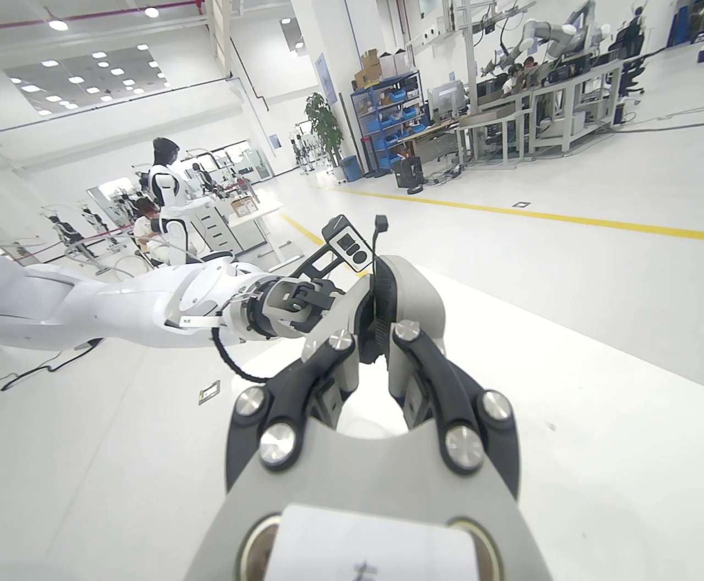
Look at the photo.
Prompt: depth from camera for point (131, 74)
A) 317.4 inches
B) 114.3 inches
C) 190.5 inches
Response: C

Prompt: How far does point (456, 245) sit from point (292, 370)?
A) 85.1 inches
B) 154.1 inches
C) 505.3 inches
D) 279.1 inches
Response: A

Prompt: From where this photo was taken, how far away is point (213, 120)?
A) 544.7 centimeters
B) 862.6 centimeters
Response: A

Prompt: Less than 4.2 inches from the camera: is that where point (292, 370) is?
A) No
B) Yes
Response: B

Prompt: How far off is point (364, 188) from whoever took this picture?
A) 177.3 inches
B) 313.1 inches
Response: A

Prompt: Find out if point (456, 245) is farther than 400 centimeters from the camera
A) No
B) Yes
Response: A

